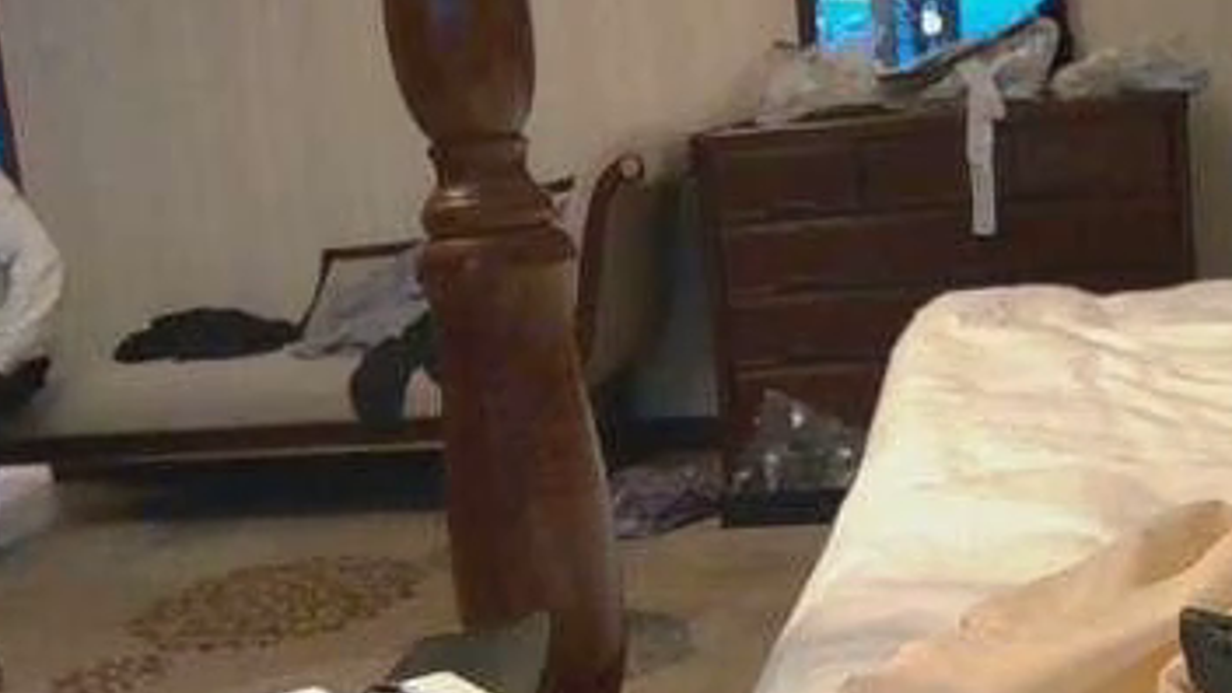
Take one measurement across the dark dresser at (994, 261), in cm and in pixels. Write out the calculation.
Physical size ≈ 115.4 cm
Opposite edges: (710, 292), (1191, 240)
Size in pixels = √((1191 - 710)² + (292 - 240)²) = 484 px
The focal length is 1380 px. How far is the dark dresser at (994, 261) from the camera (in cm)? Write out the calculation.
Depth = focal length · physical size / size in pixels = 1380 · 115.4 / 484 = 329.0 cm
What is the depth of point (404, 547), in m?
3.208
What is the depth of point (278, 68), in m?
4.000
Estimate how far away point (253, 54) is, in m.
4.004
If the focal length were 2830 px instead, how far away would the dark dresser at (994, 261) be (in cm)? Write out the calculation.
Depth = focal length · physical size / size in pixels = 2830 · 115.4 / 484 = 674.8 cm
